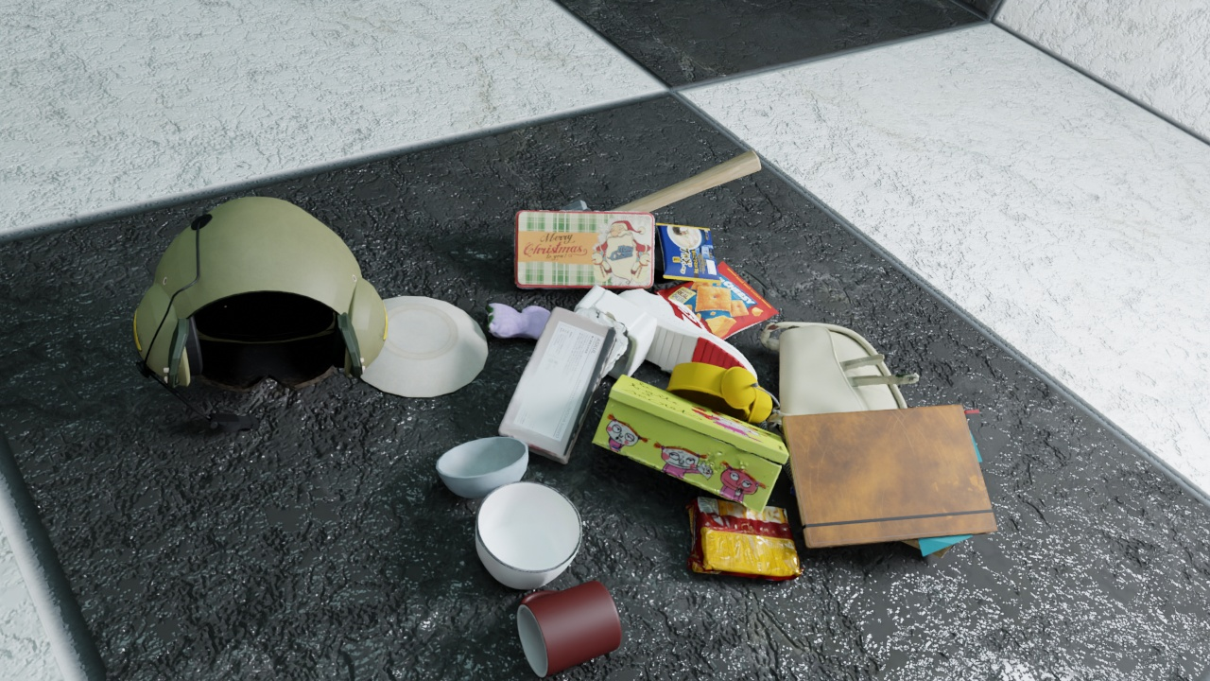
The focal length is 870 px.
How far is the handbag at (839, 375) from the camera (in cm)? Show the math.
Opposite edges: (778, 386), (919, 375)
Actual size ≈ 19.2 cm
Size in the image = √((919 − 778)² + (386 − 375)²) = 141 px
Depth = focal length × actual size ÷ size in the image = 870 × 19.2 ÷ 141 = 118.5 cm
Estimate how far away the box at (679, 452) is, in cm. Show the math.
Opposite edges: (605, 409), (778, 478)
Actual size ≈ 22.7 cm
Size in the image = √((778 − 605)² + (478 − 409)²) = 186 px
Depth = focal length × actual size ÷ size in the image = 870 × 22.7 ÷ 186 = 106.2 cm
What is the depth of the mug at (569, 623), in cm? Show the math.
Opposite edges: (520, 643), (617, 611)
Actual size ≈ 10.5 cm
Size in the image = √((617 − 520)² + (643 − 611)²) = 102 px
Depth = focal length × actual size ÷ size in the image = 870 × 10.5 ÷ 102 = 89.6 cm
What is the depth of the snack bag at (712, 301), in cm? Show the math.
Opposite edges: (658, 291), (778, 312)
Actual size ≈ 18.6 cm
Size in the image = √((778 − 658)² + (312 − 291)²) = 122 px
Depth = focal length × actual size ÷ size in the image = 870 × 18.6 ÷ 122 = 132.6 cm
